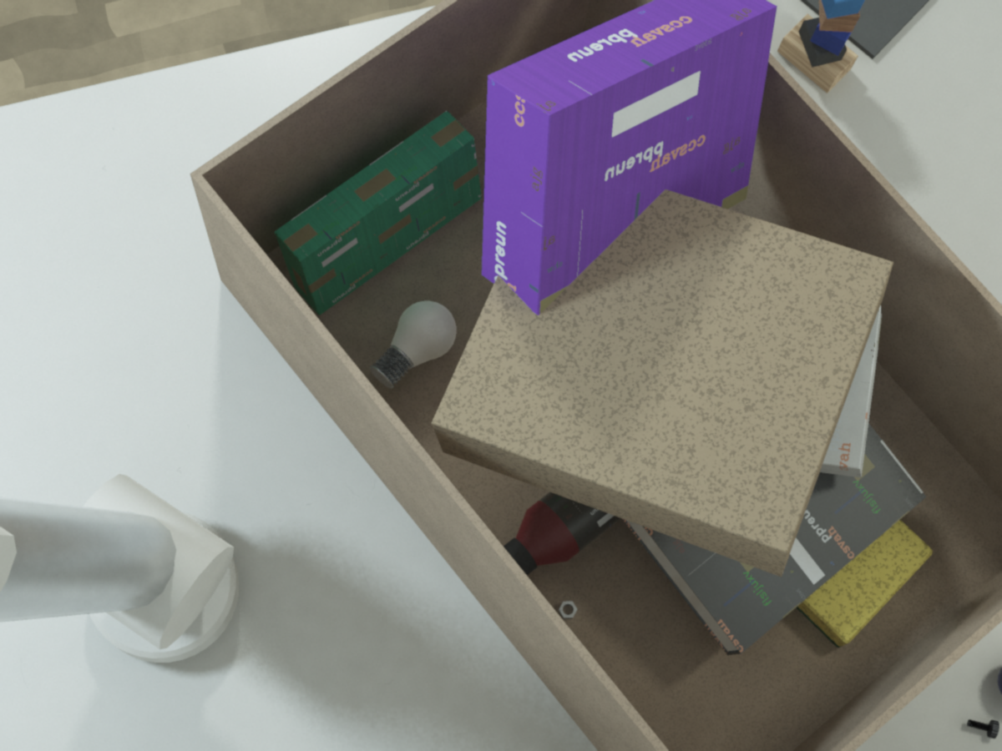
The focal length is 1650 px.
Work out how far the bulb seen at (416, 340) is from the camera's viewpoint. [feet]

4.4 feet

Nearer to camera: pixel (447, 694), or the box seen at (618, 133)?

The box seen at (618, 133)

does the camera sit more than 1.9 feet from pixel (894, 234)
Return a boolean.

True

Which one is more distant from the lens: pixel (494, 274) or pixel (476, 281)?

Pixel (476, 281)

how far away is the bolt seen at (989, 728) from the camera in this shot
[feet]

4.3 feet

closer to camera: pixel (604, 130) or pixel (176, 227)?

Pixel (604, 130)

I'd like the distance from the camera to pixel (531, 264). [feet]

3.8 feet

